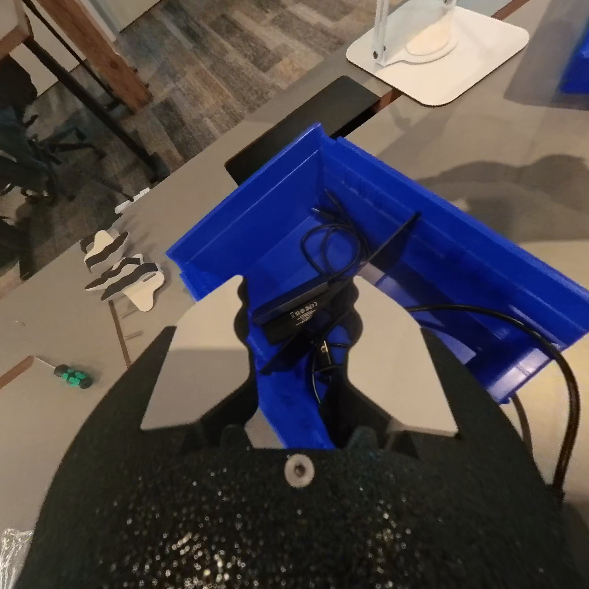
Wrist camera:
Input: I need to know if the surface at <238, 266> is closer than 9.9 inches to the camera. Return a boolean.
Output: False
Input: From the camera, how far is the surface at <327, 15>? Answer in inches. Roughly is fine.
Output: 66 inches.
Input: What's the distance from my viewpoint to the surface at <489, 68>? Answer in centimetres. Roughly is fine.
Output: 34 centimetres.
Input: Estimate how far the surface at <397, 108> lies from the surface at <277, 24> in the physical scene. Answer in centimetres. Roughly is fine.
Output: 219 centimetres.
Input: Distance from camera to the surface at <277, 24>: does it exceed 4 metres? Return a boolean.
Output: False
